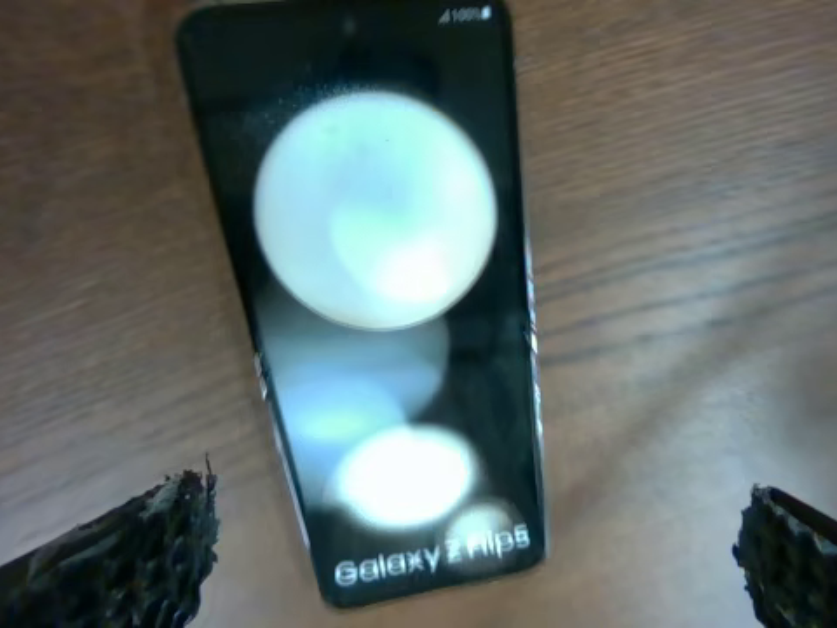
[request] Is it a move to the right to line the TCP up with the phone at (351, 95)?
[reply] no
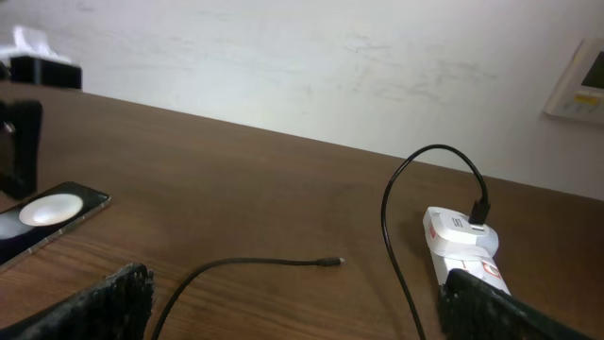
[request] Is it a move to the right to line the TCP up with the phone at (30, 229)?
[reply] no
